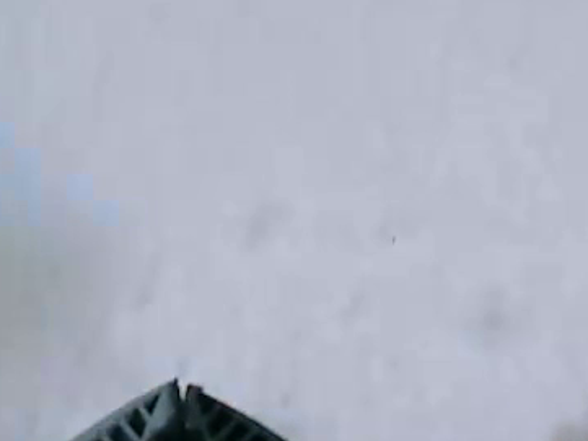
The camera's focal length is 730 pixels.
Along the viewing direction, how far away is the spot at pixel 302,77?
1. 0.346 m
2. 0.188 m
2
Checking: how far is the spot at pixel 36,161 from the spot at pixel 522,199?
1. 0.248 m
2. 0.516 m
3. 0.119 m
3
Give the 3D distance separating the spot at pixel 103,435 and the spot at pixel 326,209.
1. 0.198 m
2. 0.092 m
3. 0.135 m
2
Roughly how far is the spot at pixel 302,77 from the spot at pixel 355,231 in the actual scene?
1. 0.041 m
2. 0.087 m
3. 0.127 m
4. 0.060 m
1
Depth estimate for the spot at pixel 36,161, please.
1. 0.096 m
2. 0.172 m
2
